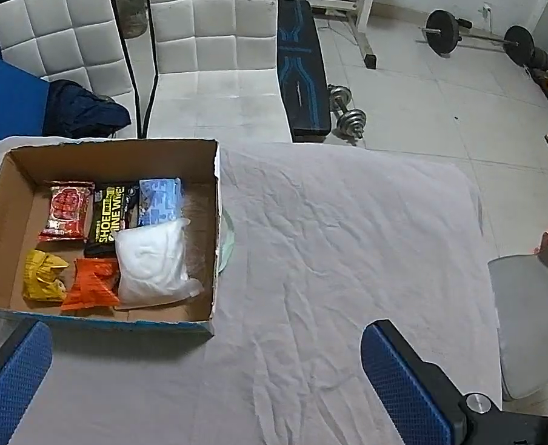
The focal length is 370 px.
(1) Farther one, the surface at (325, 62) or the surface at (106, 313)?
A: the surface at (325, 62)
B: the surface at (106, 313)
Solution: A
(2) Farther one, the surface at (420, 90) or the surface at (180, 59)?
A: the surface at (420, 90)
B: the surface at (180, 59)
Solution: A
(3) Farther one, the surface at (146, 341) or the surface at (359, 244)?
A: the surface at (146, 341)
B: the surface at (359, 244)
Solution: B
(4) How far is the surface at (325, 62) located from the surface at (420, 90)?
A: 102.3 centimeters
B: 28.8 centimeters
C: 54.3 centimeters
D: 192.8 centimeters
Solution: C
